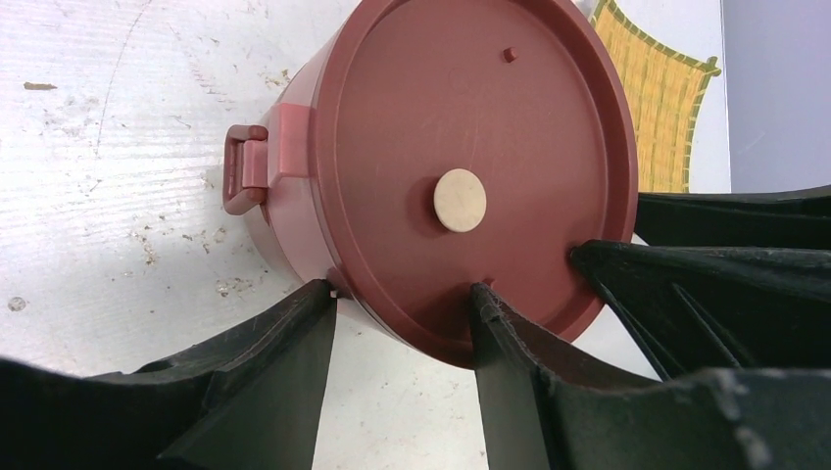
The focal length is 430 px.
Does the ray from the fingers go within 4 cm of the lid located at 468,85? No.
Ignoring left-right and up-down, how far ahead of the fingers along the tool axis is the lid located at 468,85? 56 mm.
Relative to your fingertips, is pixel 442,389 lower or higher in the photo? Lower.
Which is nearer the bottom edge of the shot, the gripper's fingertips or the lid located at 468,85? The gripper's fingertips.
